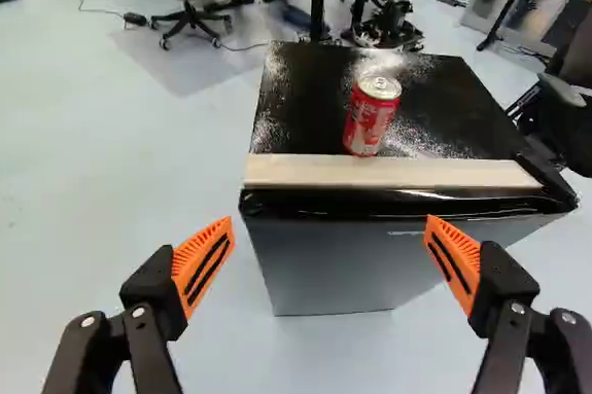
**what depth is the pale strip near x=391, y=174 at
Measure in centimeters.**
33.7 centimeters.

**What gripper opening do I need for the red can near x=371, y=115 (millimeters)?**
55 millimeters.

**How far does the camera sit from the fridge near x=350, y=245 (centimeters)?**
37.7 centimeters.

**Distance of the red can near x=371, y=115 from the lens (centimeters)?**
29.4 centimeters.

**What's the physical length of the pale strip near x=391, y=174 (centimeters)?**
42.0 centimeters.

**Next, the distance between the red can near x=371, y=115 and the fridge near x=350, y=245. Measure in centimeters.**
20.0 centimeters.

